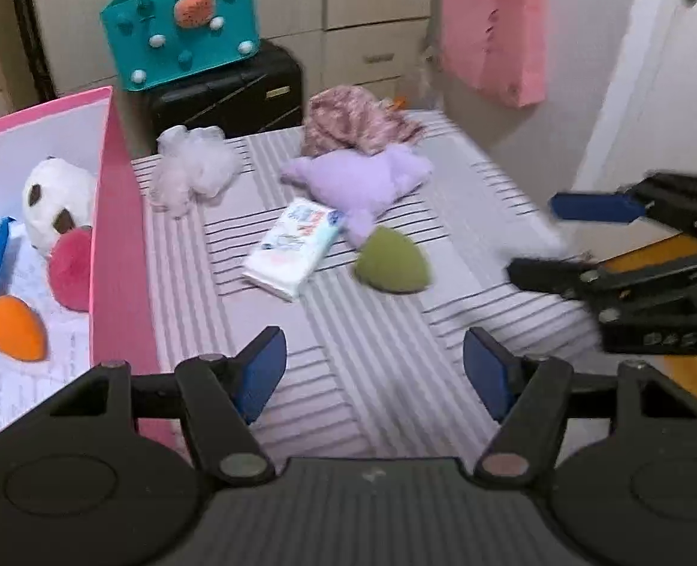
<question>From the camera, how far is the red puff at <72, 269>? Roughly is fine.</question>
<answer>25 cm.</answer>
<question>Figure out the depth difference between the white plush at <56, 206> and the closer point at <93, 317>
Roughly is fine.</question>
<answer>11 cm.</answer>
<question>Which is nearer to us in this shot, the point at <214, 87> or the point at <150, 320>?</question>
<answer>The point at <150, 320>.</answer>
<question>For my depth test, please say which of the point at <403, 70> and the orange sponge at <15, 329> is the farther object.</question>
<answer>The point at <403, 70>.</answer>
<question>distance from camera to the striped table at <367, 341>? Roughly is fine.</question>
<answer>28 cm.</answer>
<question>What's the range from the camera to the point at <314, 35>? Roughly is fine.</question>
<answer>101 cm.</answer>
